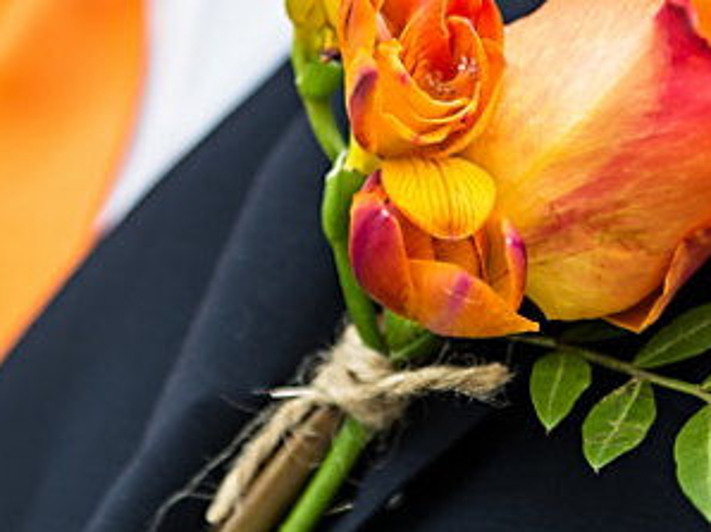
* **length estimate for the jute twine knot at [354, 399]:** 46 millimeters
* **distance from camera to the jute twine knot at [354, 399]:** 280 millimeters
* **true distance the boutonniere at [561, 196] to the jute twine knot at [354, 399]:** 50 millimeters
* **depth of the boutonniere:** 248 millimeters
